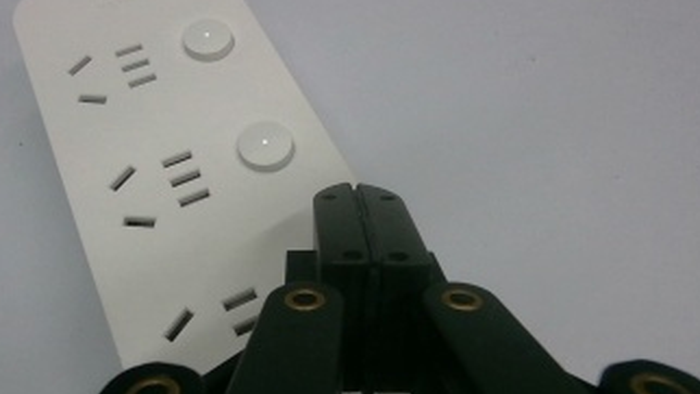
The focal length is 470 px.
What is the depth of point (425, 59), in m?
0.182
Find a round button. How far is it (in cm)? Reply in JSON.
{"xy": [264, 149], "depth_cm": 12.2}
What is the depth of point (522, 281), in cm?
14.5
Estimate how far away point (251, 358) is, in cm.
6.4
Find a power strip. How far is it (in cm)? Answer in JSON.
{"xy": [131, 129], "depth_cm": 12.5}
